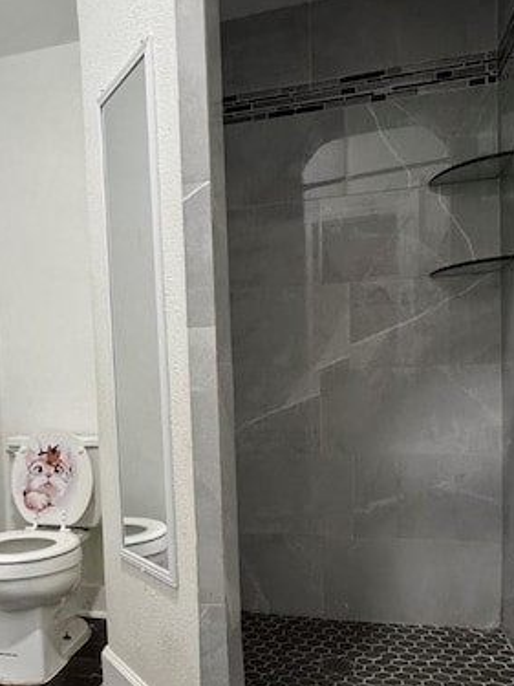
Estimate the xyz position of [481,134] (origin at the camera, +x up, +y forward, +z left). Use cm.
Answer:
(65, 234, -71)

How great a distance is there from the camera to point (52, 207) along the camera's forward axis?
2617 millimetres

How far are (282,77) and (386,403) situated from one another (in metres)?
1.21

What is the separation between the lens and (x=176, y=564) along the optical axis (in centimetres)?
148

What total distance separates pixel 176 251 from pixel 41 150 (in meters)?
1.45

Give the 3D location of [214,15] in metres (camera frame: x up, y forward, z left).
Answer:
(0.71, 1.54, 0.11)

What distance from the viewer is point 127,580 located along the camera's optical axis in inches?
69.0

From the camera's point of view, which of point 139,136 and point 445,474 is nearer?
point 139,136

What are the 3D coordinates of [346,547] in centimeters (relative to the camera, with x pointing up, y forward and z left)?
(-75, 233, -31)

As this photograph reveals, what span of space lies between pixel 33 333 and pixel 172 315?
4.36 feet

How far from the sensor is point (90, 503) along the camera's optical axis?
7.70 feet

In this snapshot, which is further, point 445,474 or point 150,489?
point 445,474

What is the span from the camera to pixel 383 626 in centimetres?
223

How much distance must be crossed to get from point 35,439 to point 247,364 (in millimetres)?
880

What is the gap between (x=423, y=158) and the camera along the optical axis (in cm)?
237

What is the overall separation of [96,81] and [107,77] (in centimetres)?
8

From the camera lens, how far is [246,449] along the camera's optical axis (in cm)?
242

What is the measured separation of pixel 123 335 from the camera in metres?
1.80

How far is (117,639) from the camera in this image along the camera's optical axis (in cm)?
183

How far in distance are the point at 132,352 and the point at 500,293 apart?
4.09ft
